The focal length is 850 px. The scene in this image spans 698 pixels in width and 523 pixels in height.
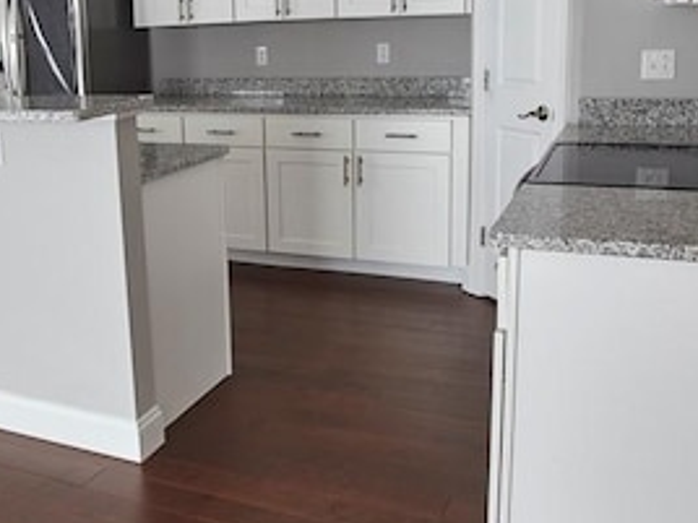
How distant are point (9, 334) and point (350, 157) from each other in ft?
6.82

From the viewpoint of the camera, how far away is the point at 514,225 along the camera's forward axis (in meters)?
1.83

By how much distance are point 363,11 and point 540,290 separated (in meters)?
2.87

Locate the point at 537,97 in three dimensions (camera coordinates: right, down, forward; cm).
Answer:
(76, -69, 365)

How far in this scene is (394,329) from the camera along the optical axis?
148 inches

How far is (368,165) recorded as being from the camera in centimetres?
425

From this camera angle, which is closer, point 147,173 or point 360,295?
point 147,173

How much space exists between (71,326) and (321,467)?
87 cm

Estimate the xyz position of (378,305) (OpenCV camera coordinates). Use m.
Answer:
(0.12, 0.20, 4.05)

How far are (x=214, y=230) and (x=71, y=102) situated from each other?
0.74m

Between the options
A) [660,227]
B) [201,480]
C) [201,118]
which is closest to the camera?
[660,227]

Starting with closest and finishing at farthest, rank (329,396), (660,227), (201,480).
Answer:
(660,227), (201,480), (329,396)

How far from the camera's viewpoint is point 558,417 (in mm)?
1837

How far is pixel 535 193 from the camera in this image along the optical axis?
2.13 m

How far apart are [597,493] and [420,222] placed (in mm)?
2489

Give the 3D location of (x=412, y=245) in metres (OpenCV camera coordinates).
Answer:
(0.29, -0.09, 4.30)

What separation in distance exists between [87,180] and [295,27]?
2.64m

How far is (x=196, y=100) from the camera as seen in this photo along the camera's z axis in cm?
498

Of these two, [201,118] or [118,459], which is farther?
[201,118]

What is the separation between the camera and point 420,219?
13.9 ft

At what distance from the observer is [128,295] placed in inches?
97.4

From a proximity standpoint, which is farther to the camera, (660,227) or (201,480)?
(201,480)

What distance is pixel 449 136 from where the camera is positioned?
409 centimetres
